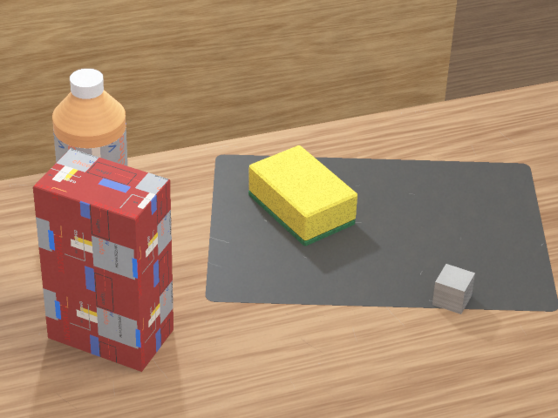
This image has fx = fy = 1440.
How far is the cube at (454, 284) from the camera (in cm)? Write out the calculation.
Physical span ≈ 3.9 cm
Edges: (446, 309), (460, 268)
Span in the image = √((460 − 446)² + (309 − 268)²) = 43 px
Depth = focal length × physical span / span in the image = 1440 × 3.9 / 43 = 130.6 cm
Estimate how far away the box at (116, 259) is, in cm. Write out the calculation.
Physical span ≈ 10.7 cm
Edges: (40, 261), (171, 258)
Span in the image = √((171 − 40)² + (261 − 258)²) = 131 px
Depth = focal length × physical span / span in the image = 1440 × 10.7 / 131 = 117.6 cm
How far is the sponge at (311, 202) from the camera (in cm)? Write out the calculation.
Physical span ≈ 10.1 cm
Edges: (264, 159), (341, 229)
Span in the image = √((341 − 264)² + (229 − 159)²) = 104 px
Depth = focal length × physical span / span in the image = 1440 × 10.1 / 104 = 139.8 cm
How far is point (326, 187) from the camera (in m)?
1.353
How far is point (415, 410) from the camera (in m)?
1.186
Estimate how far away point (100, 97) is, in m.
1.315
